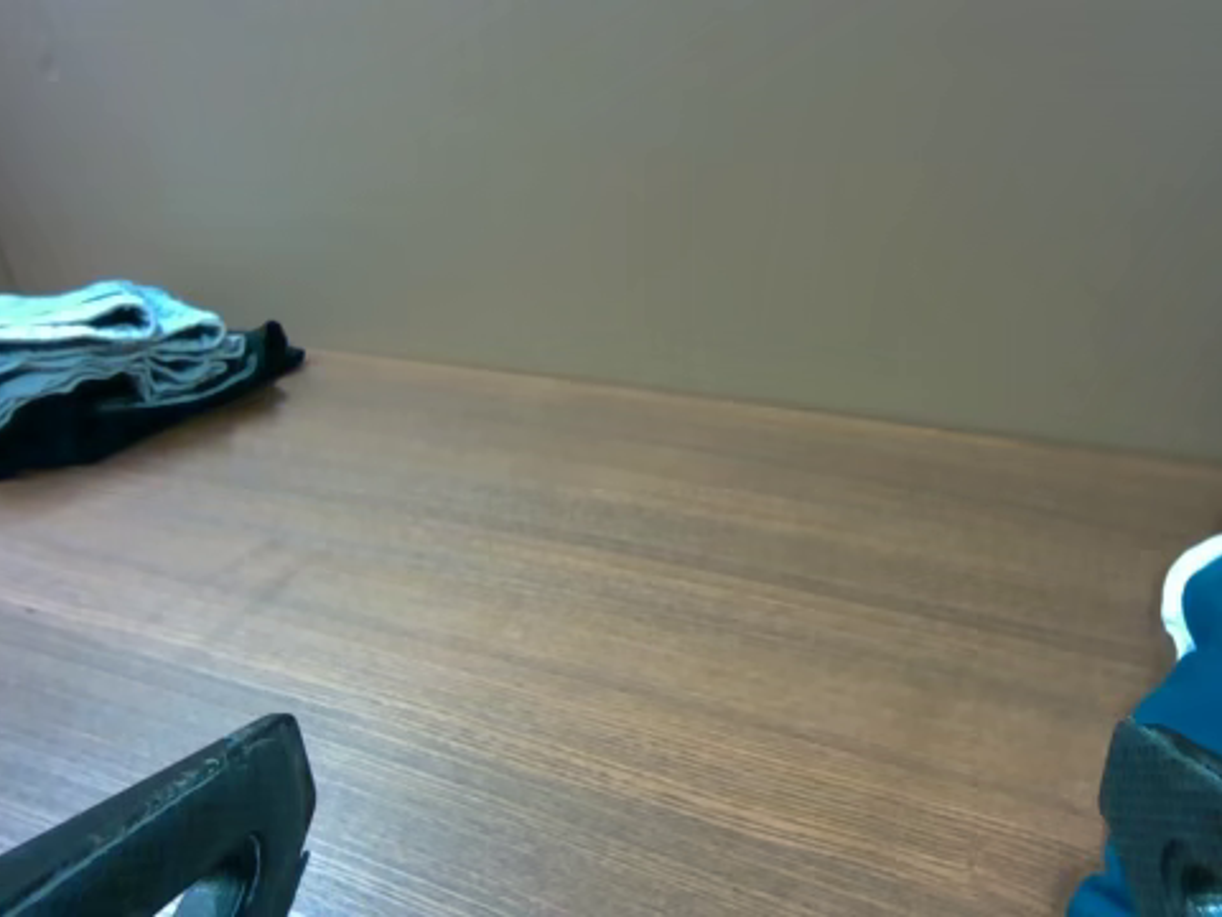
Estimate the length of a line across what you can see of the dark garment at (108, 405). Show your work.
Actual size: about 4.8 cm
Edge pixels: (101, 381), (121, 447)
Size in pixels = sqrt((121 - 101)^2 + (447 - 381)^2) = 69 px
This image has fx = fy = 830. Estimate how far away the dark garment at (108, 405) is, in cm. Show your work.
Depth = focal length * actual size / size in pixels = 830 * 4.8 / 69 = 57.7 cm
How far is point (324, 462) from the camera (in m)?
0.564
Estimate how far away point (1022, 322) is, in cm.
56.6
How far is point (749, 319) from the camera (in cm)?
63.0
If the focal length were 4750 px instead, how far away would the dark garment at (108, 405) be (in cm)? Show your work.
Depth = focal length * actual size / size in pixels = 4750 * 4.8 / 69 = 330.4 cm
